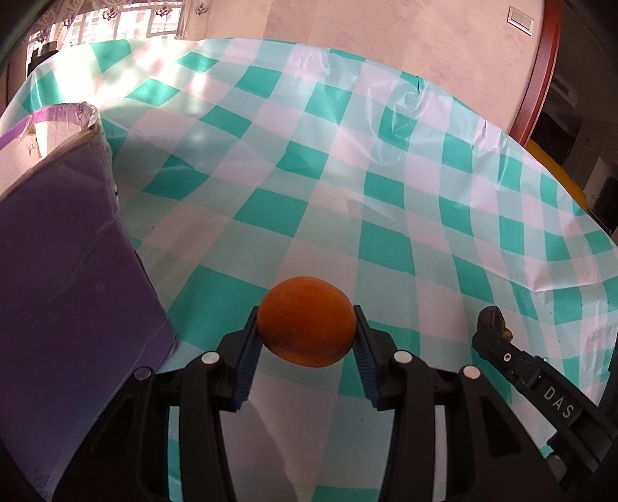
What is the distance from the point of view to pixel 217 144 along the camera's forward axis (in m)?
0.231

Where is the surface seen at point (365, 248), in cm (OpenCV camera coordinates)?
(5.1, -0.4, 20.9)

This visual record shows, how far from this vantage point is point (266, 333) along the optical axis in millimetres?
93

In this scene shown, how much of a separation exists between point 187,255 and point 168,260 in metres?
0.015

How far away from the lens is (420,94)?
0.269 m

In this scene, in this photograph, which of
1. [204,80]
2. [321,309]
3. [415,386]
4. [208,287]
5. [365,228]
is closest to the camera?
[415,386]

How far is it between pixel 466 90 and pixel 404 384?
0.806m

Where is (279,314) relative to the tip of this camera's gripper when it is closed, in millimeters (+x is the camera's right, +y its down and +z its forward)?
(-11, -11, -40)

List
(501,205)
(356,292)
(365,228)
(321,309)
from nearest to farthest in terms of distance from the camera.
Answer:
(321,309) < (356,292) < (365,228) < (501,205)

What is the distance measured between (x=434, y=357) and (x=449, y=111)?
352 millimetres

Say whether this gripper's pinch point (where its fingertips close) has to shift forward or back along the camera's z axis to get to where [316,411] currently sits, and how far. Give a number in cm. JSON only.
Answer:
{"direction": "back", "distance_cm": 2.1}

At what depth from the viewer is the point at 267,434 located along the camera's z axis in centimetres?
9.5

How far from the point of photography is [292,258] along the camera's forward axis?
0.183m

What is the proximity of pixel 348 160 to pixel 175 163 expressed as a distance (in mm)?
223

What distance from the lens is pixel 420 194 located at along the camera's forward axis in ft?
0.994

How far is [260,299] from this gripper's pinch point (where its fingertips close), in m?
0.038

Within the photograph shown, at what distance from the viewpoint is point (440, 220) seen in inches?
11.07

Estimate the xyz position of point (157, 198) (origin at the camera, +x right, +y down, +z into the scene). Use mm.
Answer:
(-148, -54, 195)

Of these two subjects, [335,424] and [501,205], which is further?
[501,205]

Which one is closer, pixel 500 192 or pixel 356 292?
pixel 356 292

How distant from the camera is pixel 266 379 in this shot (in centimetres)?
11.7

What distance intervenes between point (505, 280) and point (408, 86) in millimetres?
306

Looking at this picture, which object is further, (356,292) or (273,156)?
(273,156)

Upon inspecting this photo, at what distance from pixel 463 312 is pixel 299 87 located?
357 millimetres

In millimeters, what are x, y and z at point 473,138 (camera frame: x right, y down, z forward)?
(271, -190, 288)

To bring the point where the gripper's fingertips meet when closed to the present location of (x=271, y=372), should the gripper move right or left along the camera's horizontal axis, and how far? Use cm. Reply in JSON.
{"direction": "left", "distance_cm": 2.0}

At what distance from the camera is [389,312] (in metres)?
0.166
